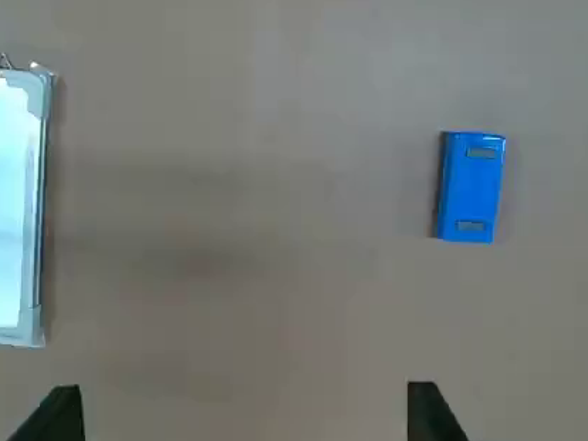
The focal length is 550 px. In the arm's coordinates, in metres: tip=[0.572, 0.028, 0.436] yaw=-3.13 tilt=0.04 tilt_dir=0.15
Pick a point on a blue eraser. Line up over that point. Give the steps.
Blue eraser: at (472, 185)
Where the gripper would land: (291, 195)
Offset right in the picture ~ 0.178 m
Offset up in the picture ~ 0.014 m
Picture right, in the arm's axes = (cos(yaw), sin(yaw)) = (cos(-3.13), sin(-3.13)) = (-1.000, -0.012)
Picture up, in the arm's axes = (-sin(yaw), cos(yaw)) = (0.012, -1.000)
Move = offset right * picture right + offset up * picture up = 0.178 * (-1.000, -0.012) + 0.014 * (0.012, -1.000) = (-0.178, -0.016) m
Target = tip + move = (0.572, 0.028) + (-0.178, -0.016) = (0.394, 0.012) m
Length of the move = sqrt((-0.178)**2 + (-0.016)**2) = 0.179 m
Lined up before moving (within 0.02 m)? 0.179 >= 0.02, so no
